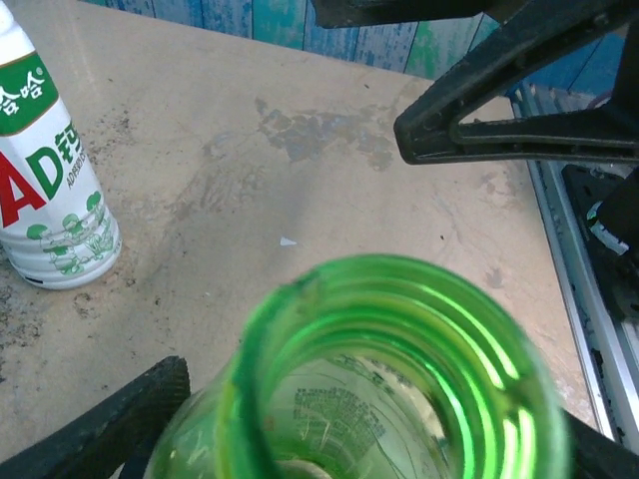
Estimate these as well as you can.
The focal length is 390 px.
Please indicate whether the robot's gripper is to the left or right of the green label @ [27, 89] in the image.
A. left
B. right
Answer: B. right
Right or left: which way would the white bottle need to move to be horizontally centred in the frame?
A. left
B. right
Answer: B. right
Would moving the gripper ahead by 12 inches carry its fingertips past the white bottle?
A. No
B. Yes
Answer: B. Yes
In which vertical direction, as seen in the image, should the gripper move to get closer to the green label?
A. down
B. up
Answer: B. up
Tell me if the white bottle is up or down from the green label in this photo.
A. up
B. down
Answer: B. down
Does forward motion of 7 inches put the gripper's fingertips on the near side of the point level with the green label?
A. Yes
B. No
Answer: B. No
